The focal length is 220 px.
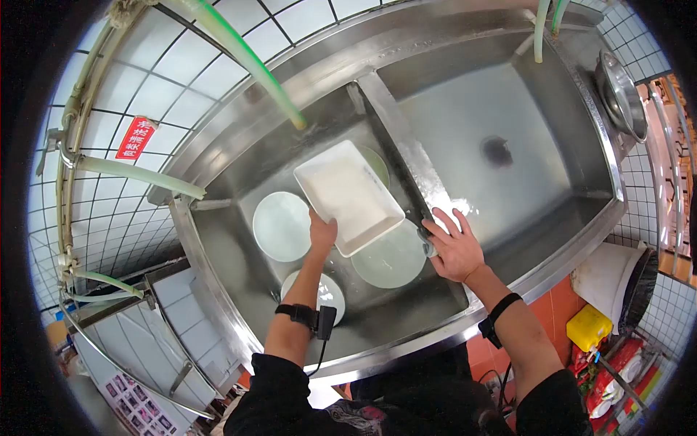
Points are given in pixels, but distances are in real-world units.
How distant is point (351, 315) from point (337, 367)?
0.758ft

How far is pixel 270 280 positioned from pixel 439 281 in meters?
0.587

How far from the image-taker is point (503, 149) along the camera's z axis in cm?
64.9

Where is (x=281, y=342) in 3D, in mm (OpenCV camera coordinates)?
(-149, 203, 326)

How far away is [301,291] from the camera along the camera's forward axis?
408 mm

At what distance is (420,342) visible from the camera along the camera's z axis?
486mm

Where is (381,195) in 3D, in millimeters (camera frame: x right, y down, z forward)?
(37, -85, 632)

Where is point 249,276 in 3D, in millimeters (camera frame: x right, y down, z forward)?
(-438, 192, 729)

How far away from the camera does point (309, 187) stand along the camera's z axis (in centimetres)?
64.9

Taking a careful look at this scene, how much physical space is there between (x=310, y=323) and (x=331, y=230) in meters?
0.228

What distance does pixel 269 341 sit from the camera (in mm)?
326

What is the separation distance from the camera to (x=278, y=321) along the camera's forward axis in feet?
1.177

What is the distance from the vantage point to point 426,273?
687mm

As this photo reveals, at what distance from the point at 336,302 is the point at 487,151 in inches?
29.68

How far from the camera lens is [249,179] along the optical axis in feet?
2.323

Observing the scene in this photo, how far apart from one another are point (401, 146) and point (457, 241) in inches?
8.95

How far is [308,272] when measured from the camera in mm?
440
